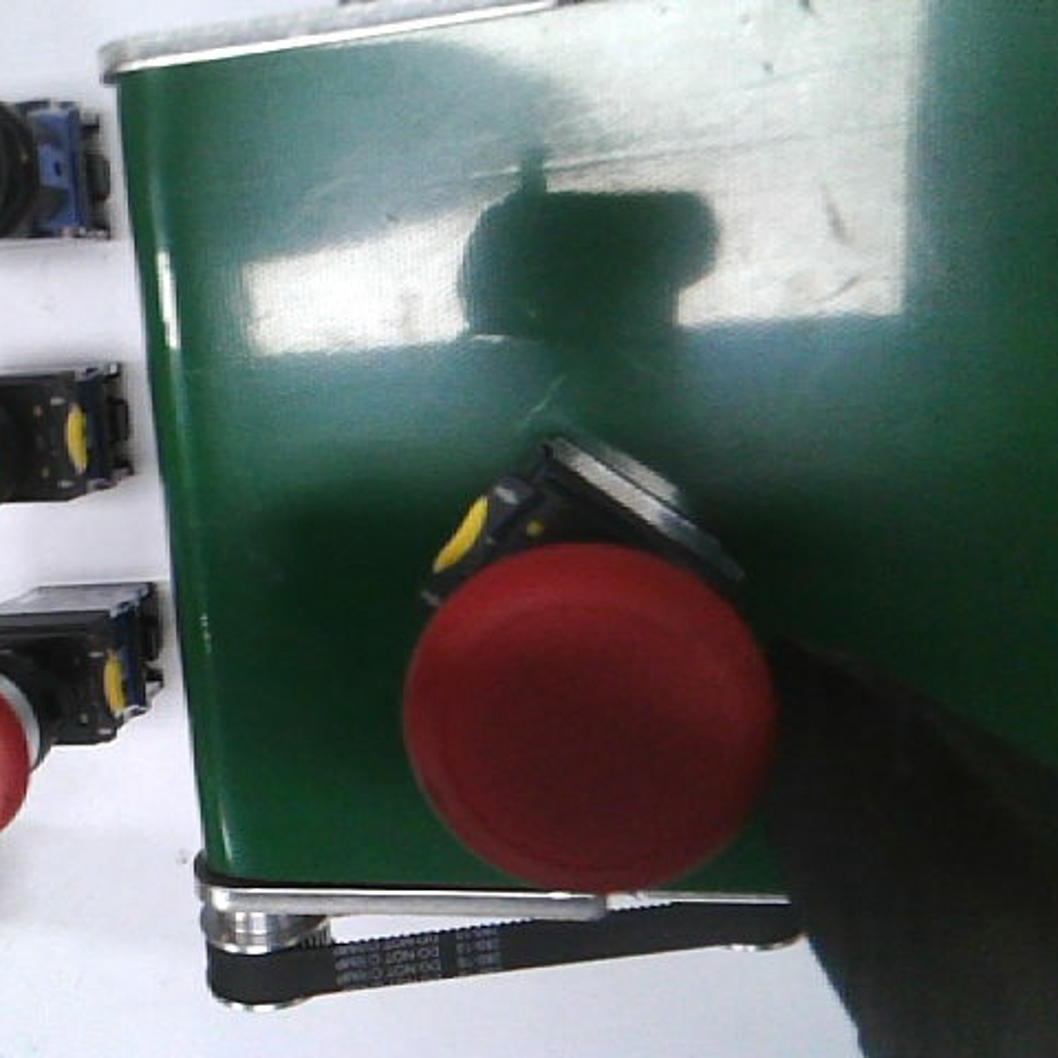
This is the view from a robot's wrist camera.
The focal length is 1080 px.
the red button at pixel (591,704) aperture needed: 4 centimeters
